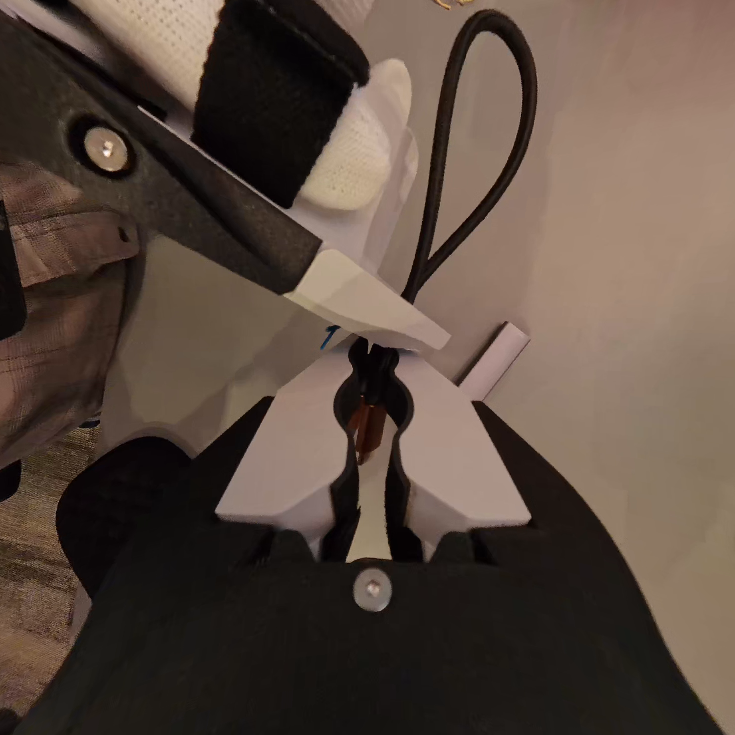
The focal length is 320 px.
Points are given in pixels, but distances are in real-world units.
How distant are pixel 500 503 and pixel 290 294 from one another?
6.5 cm

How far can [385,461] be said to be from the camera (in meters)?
0.25

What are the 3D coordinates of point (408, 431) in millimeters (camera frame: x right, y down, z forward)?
(11, 17, 84)

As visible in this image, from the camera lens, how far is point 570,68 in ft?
0.73

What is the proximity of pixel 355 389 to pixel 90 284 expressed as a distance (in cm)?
24.0

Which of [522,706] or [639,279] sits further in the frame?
[639,279]

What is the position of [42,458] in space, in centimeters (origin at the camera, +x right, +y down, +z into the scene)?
(-114.9, 32.1, 114.9)

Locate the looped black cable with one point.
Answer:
[482,151]

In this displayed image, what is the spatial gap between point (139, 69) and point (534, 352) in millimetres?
240

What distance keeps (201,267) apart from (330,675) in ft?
0.93

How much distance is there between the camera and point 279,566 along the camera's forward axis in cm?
5.2

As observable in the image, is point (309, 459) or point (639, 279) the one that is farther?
point (639, 279)

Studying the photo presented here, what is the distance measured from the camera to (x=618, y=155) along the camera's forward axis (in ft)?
0.72

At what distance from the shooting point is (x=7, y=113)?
0.05 metres

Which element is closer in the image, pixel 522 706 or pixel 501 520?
pixel 522 706

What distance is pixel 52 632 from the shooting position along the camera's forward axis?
116.0 centimetres

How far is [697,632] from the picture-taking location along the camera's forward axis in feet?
0.72

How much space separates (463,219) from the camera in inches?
9.29
